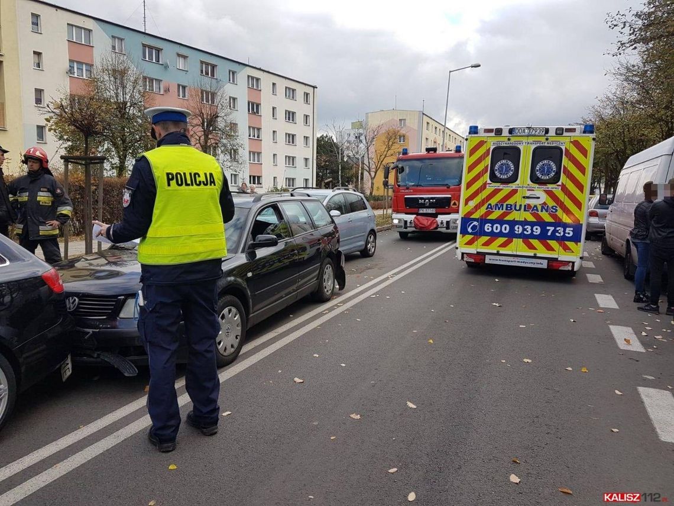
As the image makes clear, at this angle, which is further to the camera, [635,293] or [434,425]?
[635,293]

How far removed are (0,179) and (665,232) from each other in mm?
8456

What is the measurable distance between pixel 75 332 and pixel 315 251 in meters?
3.45

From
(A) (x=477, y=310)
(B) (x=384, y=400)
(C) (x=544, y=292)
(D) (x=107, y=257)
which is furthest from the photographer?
(C) (x=544, y=292)

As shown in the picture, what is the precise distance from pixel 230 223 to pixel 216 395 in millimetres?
2365

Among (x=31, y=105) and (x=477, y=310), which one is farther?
(x=31, y=105)

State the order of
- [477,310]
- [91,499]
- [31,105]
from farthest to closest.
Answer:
1. [31,105]
2. [477,310]
3. [91,499]

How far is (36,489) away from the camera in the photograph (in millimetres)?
2785

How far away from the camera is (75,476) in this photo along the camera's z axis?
292 cm

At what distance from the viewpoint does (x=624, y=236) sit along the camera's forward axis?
9.99m

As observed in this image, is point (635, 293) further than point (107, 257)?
Yes

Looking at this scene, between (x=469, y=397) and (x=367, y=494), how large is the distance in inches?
62.9

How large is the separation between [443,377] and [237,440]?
2.01 metres

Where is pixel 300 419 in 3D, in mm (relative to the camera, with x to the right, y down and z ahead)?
(-273, 1229, 3689)

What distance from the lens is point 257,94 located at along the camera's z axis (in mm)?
44281

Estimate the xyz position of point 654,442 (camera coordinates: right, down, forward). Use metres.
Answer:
(2.17, 1.30, 3.41)

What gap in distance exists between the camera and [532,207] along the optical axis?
364 inches

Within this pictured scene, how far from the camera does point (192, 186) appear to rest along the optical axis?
3162 millimetres

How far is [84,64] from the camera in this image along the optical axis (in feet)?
102

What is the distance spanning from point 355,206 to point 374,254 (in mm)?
1500

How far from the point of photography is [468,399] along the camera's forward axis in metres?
4.05

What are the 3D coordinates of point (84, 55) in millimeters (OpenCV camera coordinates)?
(-15592, -12182, 30766)

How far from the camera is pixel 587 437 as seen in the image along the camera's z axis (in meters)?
3.46
